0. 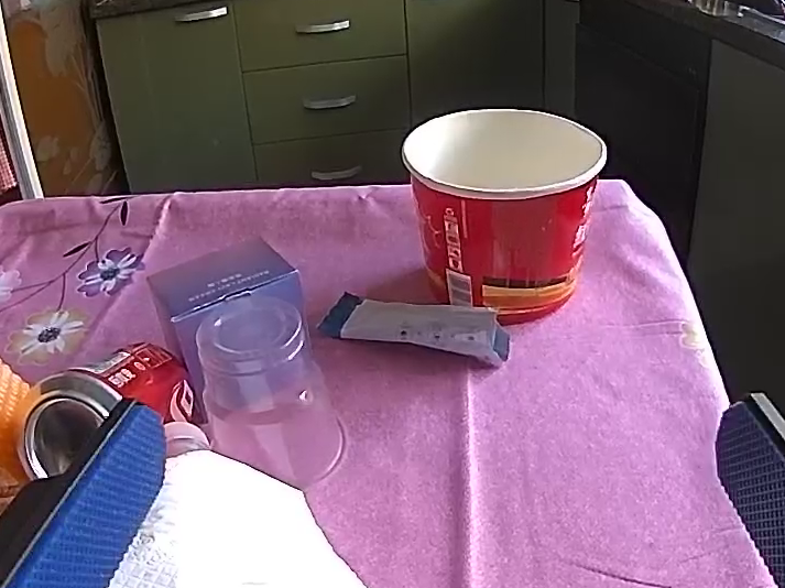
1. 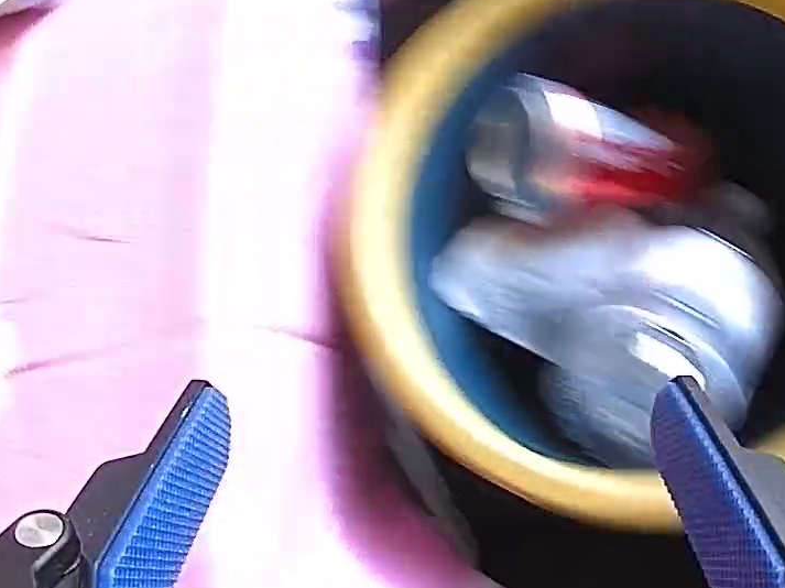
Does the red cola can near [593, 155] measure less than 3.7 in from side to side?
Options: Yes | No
Yes
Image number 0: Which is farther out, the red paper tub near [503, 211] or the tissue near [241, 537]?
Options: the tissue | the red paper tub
the red paper tub
